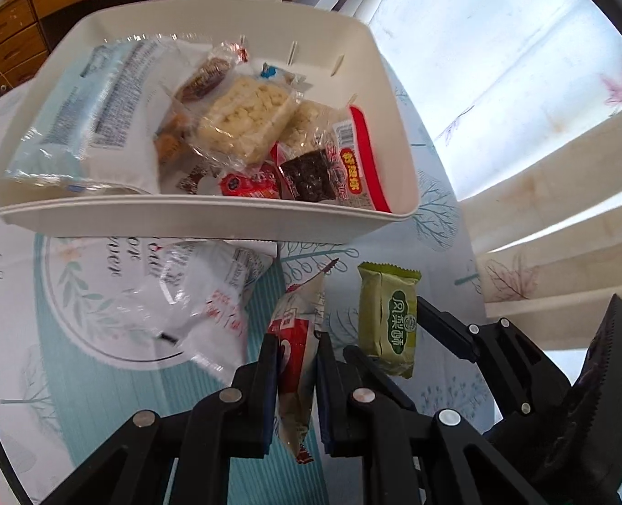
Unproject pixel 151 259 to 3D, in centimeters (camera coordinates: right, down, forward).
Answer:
(-12.4, 0.4, 19.5)

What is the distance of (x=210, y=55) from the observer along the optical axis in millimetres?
173

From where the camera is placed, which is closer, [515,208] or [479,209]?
[515,208]

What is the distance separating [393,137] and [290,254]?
12.5 centimetres

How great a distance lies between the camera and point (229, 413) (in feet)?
0.212

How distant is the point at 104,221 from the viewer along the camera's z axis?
0.146m

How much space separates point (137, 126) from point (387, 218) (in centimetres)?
16.2

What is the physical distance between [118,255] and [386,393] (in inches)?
8.39

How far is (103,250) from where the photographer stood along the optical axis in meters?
0.184

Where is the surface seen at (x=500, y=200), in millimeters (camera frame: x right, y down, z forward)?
(198, -58, 243)

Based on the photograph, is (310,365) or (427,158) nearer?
(310,365)

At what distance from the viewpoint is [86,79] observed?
12.2 centimetres

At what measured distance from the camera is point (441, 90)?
0.288m

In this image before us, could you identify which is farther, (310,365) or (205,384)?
(205,384)

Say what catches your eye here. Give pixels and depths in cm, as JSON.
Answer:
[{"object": "cloth", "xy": [88, 400], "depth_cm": 14.7}, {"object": "red-edged packet", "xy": [359, 163], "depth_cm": 17.2}, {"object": "white bin", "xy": [202, 218], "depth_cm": 15.6}, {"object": "red-and-white packet", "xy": [295, 350], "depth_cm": 10.2}, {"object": "pale blue bag", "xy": [83, 113], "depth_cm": 12.0}, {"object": "dark square snack", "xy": [309, 177], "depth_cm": 20.3}]

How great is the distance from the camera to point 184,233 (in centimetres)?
18.8

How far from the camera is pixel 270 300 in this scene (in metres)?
0.213

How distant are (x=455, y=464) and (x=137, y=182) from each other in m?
0.191
